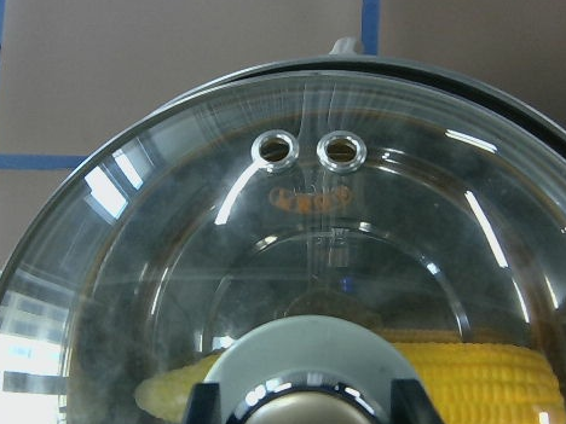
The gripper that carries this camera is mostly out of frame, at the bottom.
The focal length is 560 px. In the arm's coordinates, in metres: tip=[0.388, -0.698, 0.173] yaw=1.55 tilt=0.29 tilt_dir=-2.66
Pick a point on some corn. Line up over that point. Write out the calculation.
Corn: at (495, 393)
Going straight down, the gripper lands at: (305, 411)
Offset right in the picture: about 0.067 m
Offset up in the picture: about -0.005 m, ignoring height (the point only appears above the landing spot because of the viewpoint)
Picture right, in the arm's axes = (cos(yaw), sin(yaw)) = (cos(1.55), sin(1.55)) = (0.021, 1.000)
Picture up, in the arm's axes = (-sin(yaw), cos(yaw)) = (-1.000, 0.021)
Move = offset right * picture right + offset up * picture up = 0.067 * (0.021, 1.000) + (-0.005) * (-1.000, 0.021) = (0.006, 0.067) m
Goal = tip + move = (0.388, -0.698) + (0.006, 0.067) = (0.394, -0.631) m
Distance to move = sqrt(0.006^2 + 0.067^2) = 0.067 m
Lined up to begin with (within 0.02 m)? 0.067 >= 0.02, so no
